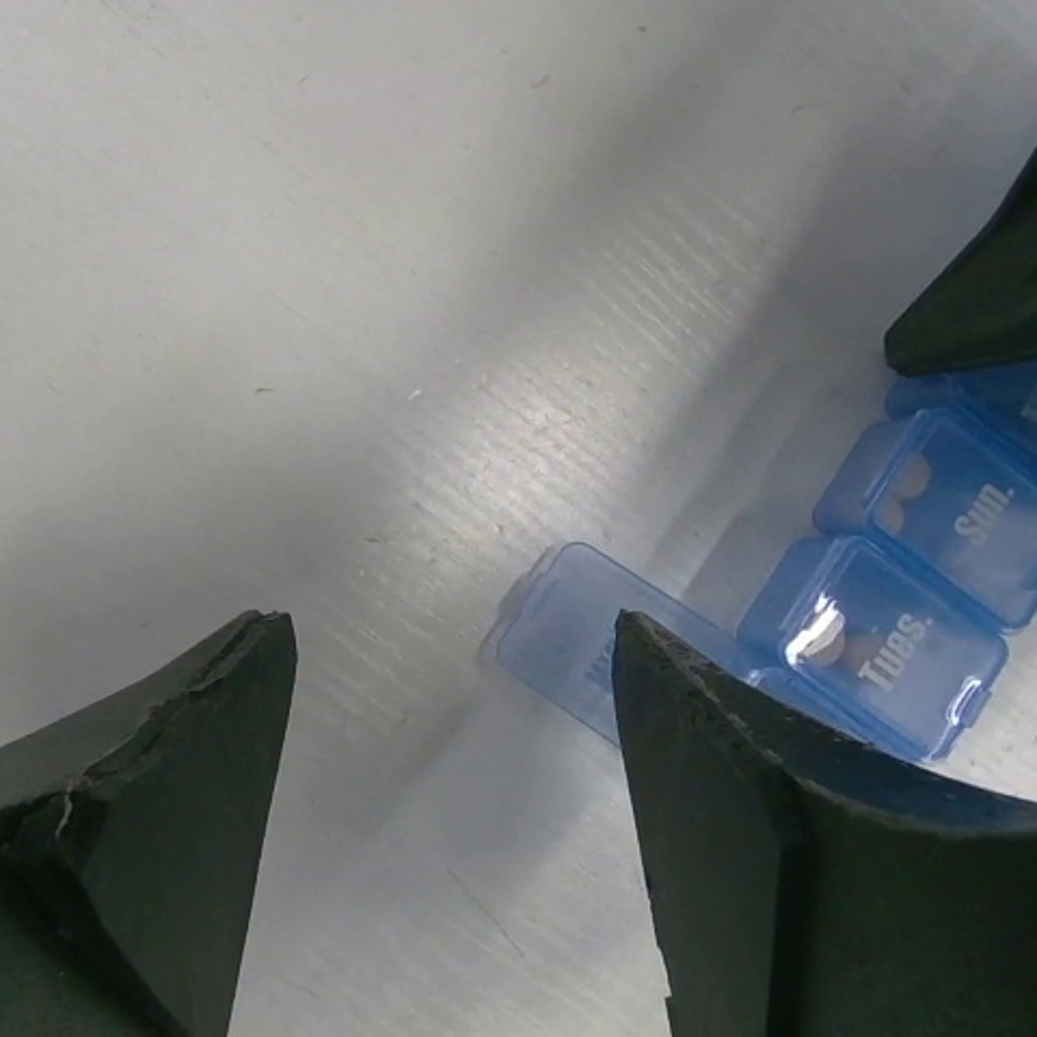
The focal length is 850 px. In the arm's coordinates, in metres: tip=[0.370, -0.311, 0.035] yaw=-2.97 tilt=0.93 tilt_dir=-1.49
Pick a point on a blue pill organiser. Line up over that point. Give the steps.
Blue pill organiser: pixel (949, 523)
Going straight down, the gripper lands at: (440, 624)
Offset right in the image ≈ 0.091 m
Offset up in the image ≈ 0.019 m
Image right, in the arm's axes = (cos(yaw), sin(yaw)) = (cos(-2.97), sin(-2.97)) = (-0.985, -0.171)
Image up, in the arm's axes = (-sin(yaw), cos(yaw)) = (0.171, -0.985)
Move = offset right × image right + offset up × image up = 0.091 × (-0.985, -0.171) + 0.019 × (0.171, -0.985) = (-0.086, -0.034) m
Goal = tip + move = (0.370, -0.311) + (-0.086, -0.034) = (0.284, -0.345) m
Length of the move = √((-0.086)² + (-0.034)²) = 0.092 m
Lined up already (within 0.02 m)? 0.092 ≥ 0.02, so no
